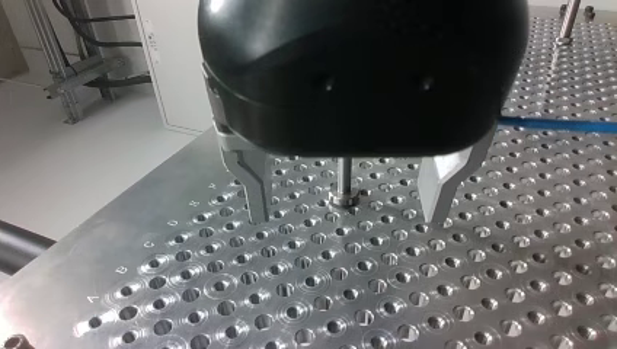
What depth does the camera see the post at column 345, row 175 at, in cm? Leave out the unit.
26.0
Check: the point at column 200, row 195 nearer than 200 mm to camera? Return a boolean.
False
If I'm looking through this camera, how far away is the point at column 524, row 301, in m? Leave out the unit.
0.205
